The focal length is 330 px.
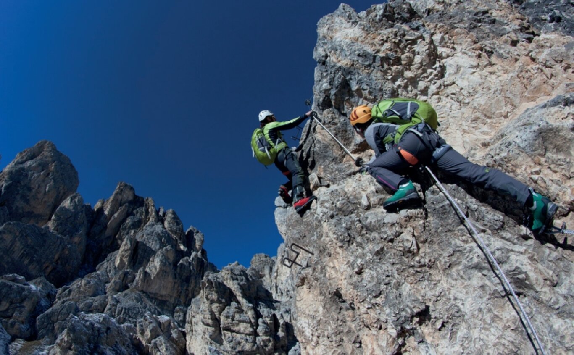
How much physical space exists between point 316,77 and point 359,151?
276 cm

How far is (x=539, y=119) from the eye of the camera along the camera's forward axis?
482 cm

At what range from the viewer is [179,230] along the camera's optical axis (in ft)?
247

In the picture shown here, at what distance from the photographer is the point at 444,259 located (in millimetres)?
4641

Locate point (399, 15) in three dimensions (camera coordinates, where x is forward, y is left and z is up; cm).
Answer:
(827, -283, 407)

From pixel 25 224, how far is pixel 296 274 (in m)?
68.9

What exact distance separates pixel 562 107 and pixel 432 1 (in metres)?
5.23

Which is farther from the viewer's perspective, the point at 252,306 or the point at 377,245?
the point at 252,306

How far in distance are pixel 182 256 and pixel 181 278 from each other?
8474 mm

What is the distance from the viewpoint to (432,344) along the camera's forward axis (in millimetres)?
4242

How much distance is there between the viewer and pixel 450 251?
464 cm

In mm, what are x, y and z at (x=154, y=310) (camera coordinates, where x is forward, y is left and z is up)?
(49125, 19904, -19872)

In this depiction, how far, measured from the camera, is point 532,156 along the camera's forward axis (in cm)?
466

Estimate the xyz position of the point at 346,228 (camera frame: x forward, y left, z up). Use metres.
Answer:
(5.61, -1.02, -0.87)

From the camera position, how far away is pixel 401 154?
5109mm

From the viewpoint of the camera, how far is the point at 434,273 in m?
4.68

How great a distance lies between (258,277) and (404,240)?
6464 cm

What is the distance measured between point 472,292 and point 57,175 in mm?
91640

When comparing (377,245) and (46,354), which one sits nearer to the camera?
(377,245)

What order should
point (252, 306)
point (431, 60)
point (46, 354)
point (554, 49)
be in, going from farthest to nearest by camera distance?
point (252, 306), point (46, 354), point (431, 60), point (554, 49)

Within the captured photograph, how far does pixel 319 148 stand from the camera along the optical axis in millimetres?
7359

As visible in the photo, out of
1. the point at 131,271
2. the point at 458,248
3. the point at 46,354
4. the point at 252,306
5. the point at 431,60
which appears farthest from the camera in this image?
the point at 131,271

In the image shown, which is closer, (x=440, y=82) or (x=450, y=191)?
(x=450, y=191)
